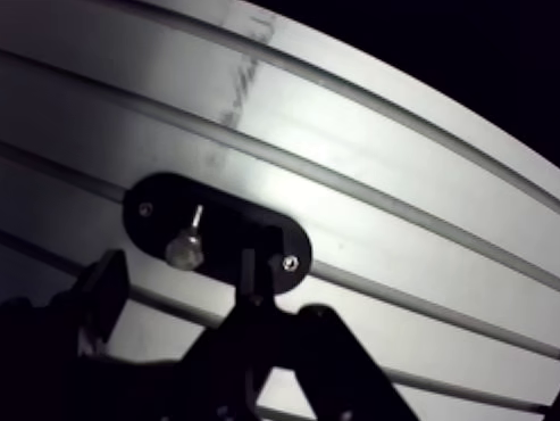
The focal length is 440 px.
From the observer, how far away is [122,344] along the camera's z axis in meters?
0.24

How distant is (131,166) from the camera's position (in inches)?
8.81

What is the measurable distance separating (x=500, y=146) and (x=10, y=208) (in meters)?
0.30

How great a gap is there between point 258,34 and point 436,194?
0.452ft

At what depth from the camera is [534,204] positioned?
26.1 cm

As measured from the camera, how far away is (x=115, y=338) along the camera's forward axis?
0.24 meters

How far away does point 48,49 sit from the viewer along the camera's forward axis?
0.679 ft

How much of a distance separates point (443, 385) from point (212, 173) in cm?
21.6

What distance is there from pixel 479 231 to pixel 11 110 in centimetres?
29.2

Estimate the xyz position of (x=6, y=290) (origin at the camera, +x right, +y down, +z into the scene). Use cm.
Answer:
(-16.5, 4.8, 22.3)

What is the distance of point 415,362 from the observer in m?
0.26

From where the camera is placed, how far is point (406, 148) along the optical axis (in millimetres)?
243

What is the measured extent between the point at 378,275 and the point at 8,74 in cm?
24.8

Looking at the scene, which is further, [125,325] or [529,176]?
[529,176]

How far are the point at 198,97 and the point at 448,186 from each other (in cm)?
15.4

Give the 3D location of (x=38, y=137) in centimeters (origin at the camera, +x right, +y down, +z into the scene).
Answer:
(-13.4, -4.2, 21.4)

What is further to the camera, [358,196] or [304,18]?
[358,196]

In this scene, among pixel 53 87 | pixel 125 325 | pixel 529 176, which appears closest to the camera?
pixel 53 87

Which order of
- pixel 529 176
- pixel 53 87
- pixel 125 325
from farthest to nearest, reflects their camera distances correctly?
1. pixel 529 176
2. pixel 125 325
3. pixel 53 87

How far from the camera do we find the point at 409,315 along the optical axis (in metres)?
0.26

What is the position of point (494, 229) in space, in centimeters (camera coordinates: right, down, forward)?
(14.0, 1.1, 25.9)

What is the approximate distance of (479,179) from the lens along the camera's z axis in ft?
0.83

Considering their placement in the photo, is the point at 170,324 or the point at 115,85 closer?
the point at 115,85
